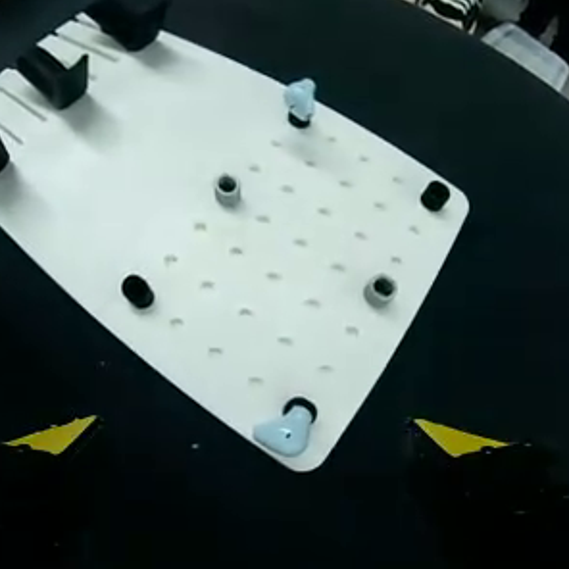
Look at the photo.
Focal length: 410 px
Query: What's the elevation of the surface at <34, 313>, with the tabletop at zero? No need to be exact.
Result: 0 cm
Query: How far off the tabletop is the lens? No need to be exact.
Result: 17 cm
